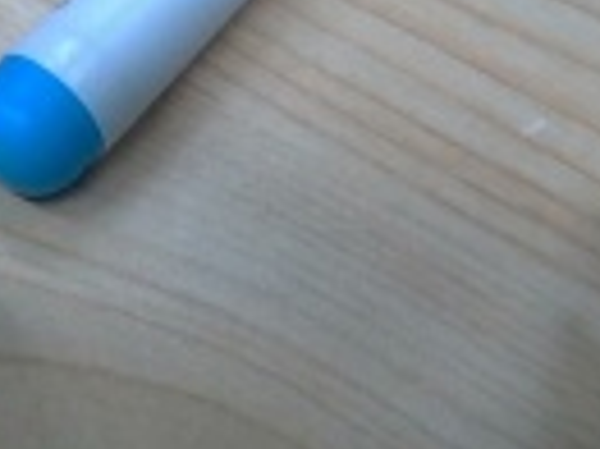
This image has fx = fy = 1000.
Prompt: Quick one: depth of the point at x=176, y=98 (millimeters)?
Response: Looks like 119 mm.

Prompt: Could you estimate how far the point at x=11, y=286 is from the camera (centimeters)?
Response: The depth is 10.5 cm.

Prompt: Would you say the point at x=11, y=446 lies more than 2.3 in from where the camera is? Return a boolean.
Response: True

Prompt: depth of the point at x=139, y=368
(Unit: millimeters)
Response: Estimated at 103 mm.

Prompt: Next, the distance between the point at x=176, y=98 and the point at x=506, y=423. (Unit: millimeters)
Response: That's roughly 52 mm.

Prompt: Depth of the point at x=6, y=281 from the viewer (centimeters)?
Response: That's 10.6 cm.

